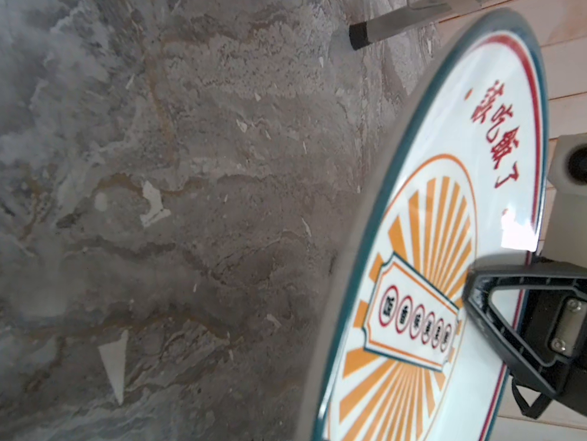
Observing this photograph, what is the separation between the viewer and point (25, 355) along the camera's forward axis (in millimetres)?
99

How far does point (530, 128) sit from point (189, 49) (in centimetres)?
14.4

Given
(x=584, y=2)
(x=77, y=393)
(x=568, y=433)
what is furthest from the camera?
(x=568, y=433)

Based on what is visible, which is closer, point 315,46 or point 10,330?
point 10,330

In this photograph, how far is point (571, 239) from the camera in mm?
232

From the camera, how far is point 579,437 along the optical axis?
1.956ft

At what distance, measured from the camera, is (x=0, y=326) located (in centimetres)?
9.5

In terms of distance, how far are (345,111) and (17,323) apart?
217 mm

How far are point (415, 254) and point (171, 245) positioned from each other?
8.4 cm

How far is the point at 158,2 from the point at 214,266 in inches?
3.53

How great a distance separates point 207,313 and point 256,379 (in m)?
0.04

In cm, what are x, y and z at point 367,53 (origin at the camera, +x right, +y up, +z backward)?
(5.7, 11.7, -30.3)

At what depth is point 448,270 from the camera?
160mm

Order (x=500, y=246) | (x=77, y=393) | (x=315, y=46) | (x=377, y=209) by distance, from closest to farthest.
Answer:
(x=377, y=209) < (x=77, y=393) < (x=500, y=246) < (x=315, y=46)

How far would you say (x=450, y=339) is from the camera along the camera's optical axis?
17.5 cm

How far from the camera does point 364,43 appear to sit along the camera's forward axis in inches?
10.94

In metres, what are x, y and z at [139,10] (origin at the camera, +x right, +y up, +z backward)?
(-0.050, 0.064, -0.133)

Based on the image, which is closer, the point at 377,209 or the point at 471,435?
the point at 377,209

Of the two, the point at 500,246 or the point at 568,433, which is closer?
the point at 500,246

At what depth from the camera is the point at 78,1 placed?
0.12 m

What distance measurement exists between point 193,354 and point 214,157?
0.07 meters

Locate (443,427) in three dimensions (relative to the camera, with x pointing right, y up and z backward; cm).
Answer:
(7.0, -9.1, -18.0)

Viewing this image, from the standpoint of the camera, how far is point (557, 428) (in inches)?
24.02
